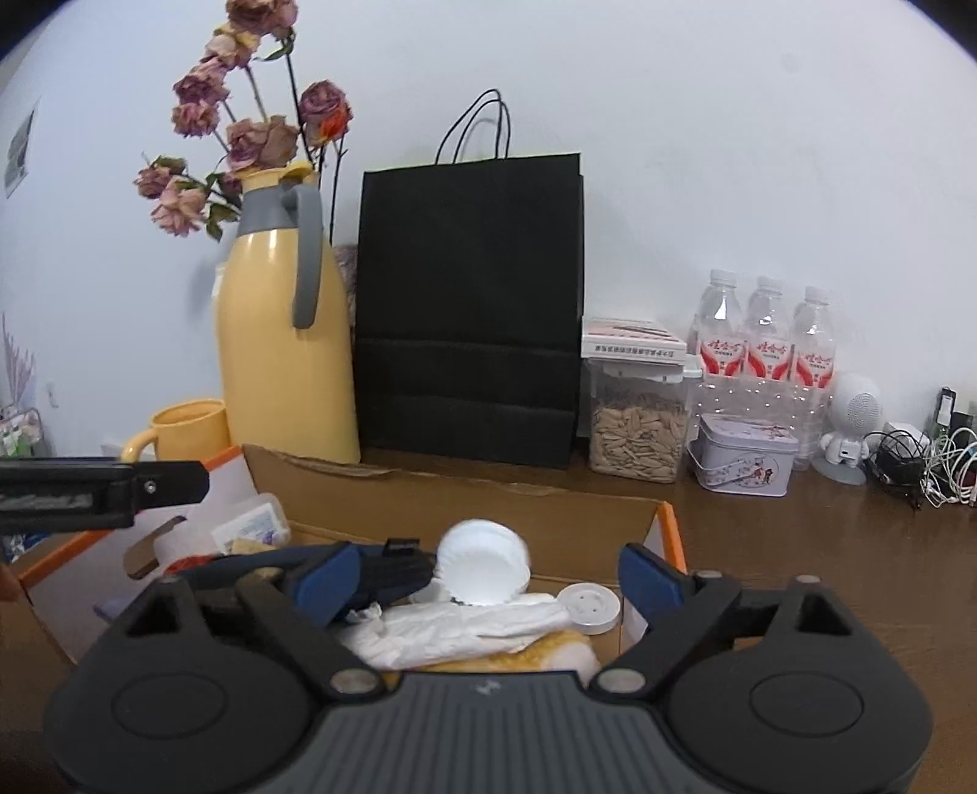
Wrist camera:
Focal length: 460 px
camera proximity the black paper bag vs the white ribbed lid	white ribbed lid
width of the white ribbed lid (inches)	1.2
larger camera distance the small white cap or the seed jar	seed jar
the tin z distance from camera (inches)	16.0
